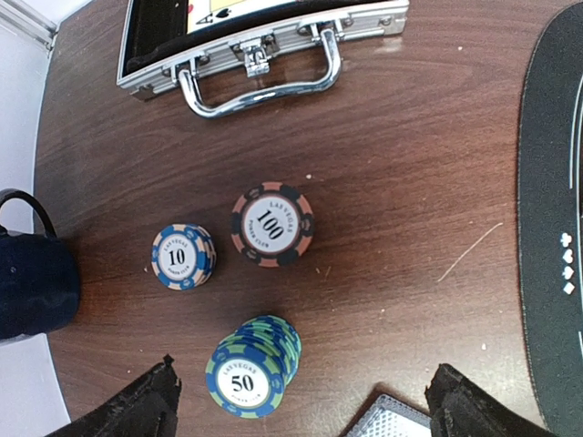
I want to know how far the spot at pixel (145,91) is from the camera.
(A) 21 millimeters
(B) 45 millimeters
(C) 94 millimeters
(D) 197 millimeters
(D)
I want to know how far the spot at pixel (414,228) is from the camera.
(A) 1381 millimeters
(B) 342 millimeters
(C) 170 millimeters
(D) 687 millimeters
(C)
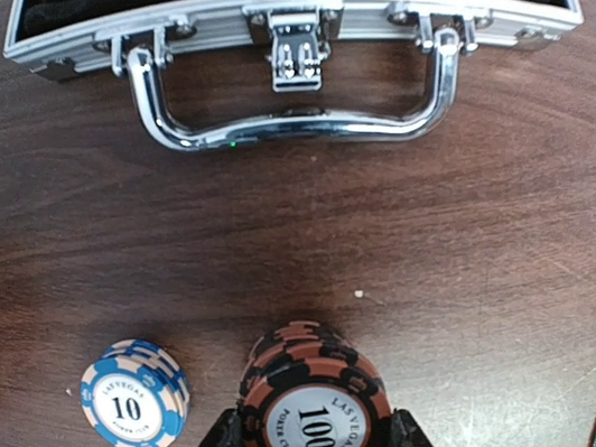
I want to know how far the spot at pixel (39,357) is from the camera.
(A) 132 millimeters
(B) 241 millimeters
(A)
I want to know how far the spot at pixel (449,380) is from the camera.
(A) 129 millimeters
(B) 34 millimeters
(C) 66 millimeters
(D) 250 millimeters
(A)
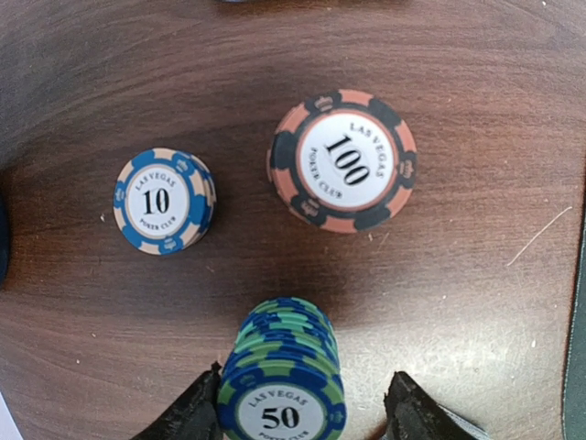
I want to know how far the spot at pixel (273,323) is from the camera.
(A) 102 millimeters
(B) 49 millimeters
(A)
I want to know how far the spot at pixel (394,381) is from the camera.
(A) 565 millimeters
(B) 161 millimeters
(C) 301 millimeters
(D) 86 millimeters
(D)
